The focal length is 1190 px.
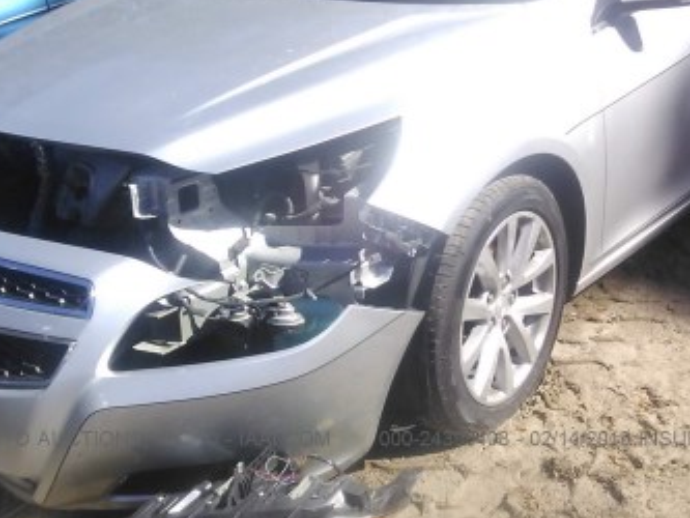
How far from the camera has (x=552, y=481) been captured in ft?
11.2

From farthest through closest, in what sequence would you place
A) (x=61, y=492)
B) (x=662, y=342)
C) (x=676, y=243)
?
1. (x=676, y=243)
2. (x=662, y=342)
3. (x=61, y=492)

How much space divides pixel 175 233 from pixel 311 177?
15.9 inches

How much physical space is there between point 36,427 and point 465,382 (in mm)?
1179

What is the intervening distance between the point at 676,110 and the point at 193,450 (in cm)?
217

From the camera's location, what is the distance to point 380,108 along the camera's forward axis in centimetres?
321

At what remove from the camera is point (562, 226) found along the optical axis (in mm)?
3619

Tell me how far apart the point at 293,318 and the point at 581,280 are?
1.31 m

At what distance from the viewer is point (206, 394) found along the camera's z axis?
284 centimetres

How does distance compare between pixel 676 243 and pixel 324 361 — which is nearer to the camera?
pixel 324 361

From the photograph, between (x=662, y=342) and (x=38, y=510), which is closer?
(x=38, y=510)

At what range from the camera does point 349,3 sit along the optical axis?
387cm

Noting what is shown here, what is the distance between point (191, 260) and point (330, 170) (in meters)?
0.46

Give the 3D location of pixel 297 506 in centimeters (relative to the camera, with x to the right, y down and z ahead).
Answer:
(-11, 58, 285)

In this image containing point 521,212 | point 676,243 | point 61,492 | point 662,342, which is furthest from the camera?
point 676,243

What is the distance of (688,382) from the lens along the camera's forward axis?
3912 mm

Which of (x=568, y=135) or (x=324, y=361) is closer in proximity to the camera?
(x=324, y=361)

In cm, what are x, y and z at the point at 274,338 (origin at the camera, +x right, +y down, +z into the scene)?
(-17, 19, 294)

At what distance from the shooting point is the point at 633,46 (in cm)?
387

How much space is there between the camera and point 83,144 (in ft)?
10.1

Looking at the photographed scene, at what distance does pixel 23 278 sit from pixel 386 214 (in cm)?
91

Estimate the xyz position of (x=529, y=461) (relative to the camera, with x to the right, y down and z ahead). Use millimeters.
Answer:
(537, 586, 3499)

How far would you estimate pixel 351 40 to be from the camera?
11.6ft
